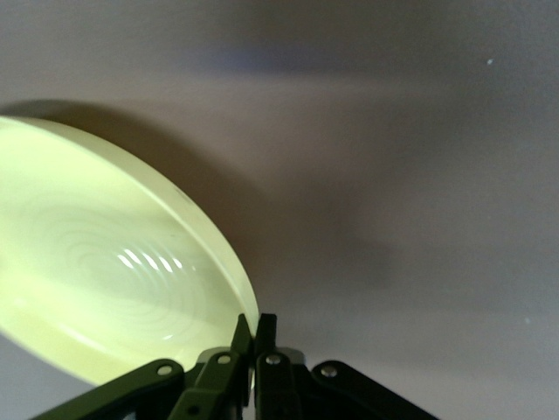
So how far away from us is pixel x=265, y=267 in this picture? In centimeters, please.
17.5 cm or so.

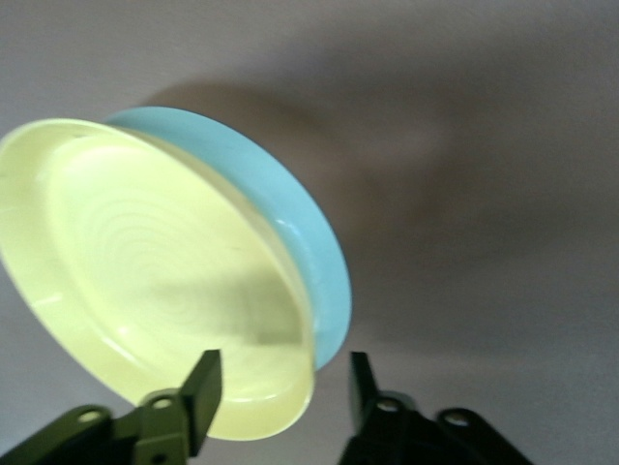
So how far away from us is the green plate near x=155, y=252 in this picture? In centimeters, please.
18.2 cm or so.

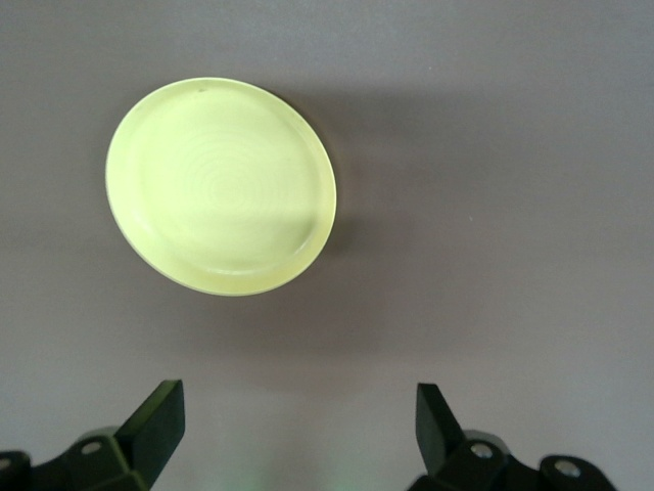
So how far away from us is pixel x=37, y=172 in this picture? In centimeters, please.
33.2 cm or so.

